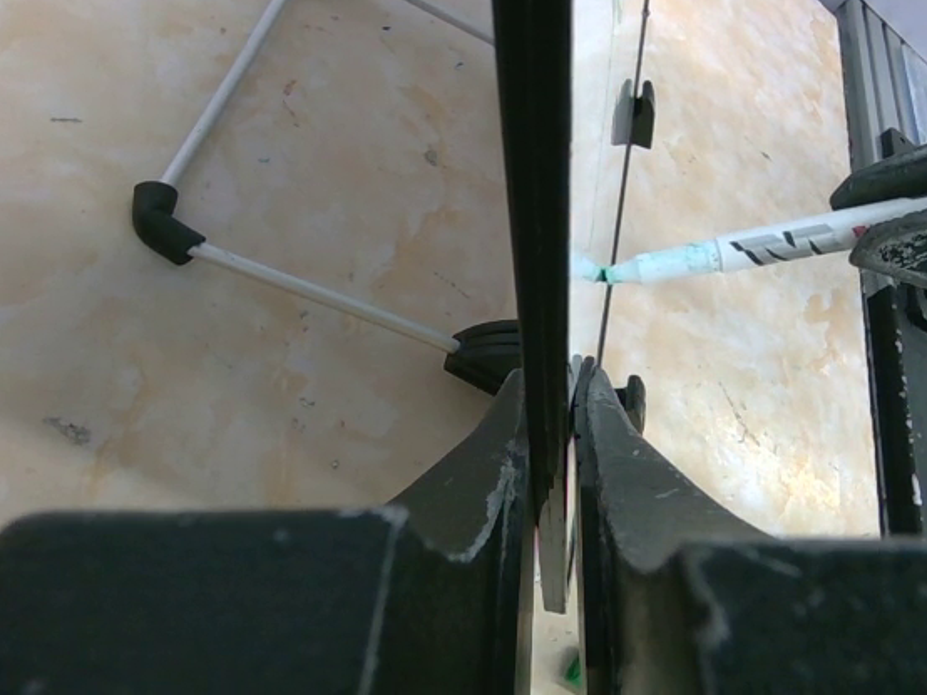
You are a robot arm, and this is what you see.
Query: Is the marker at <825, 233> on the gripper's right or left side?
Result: right
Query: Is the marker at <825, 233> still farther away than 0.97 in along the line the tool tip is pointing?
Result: yes
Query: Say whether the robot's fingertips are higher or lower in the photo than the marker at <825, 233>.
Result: lower
